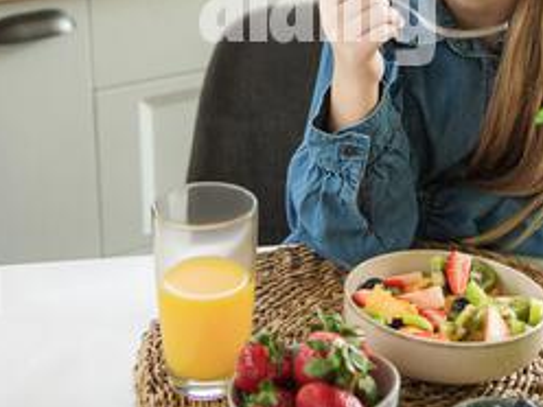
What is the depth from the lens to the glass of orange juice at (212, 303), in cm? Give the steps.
Opposite edges: (205, 182), (205, 398)
Real size across the view ≈ 17.2 cm
Size in the image = 398 - 182 = 216 px
Focal length ≈ 1440 px
Depth = focal length × real size / size in the image = 1440 × 17.2 / 216 = 114.7 cm
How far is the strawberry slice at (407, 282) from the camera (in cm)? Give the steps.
Opposite edges: (385, 287), (424, 279)
Real size across the view ≈ 3.5 cm
Size in the image = √((424 - 385)² + (287 - 279)²) = 40 px
Depth = focal length × real size / size in the image = 1440 × 3.5 / 40 = 126.0 cm
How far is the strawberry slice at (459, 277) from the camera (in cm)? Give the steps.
Opposite edges: (460, 252), (454, 296)
Real size across the view ≈ 3.8 cm
Size in the image = √((460 - 454)² + (296 - 252)²) = 44 px
Depth = focal length × real size / size in the image = 1440 × 3.8 / 44 = 124.4 cm
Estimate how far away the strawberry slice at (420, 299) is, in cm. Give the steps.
Opposite edges: (402, 297), (441, 289)
Real size across the view ≈ 3.3 cm
Size in the image = √((441 - 402)² + (297 - 289)²) = 40 px
Depth = focal length × real size / size in the image = 1440 × 3.3 / 40 = 118.8 cm
